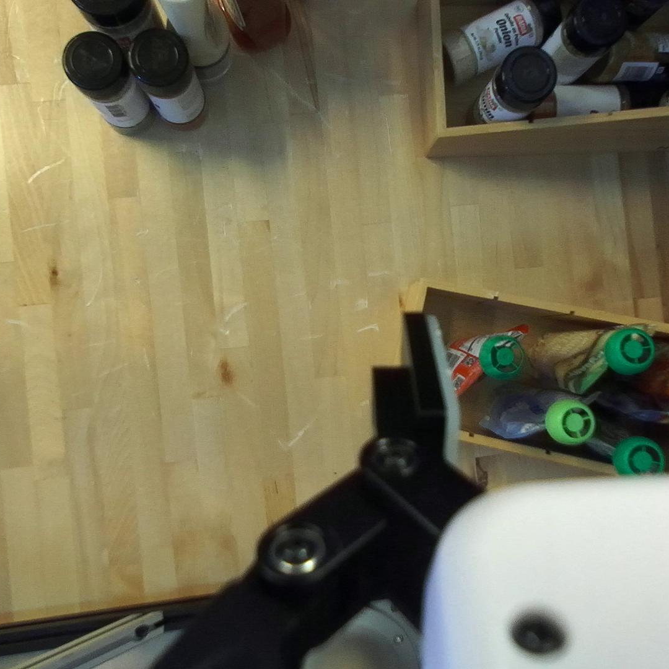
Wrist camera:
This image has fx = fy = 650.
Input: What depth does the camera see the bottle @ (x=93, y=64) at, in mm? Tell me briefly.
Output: Roughly 478 mm.
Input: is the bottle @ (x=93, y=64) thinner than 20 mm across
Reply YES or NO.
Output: NO.
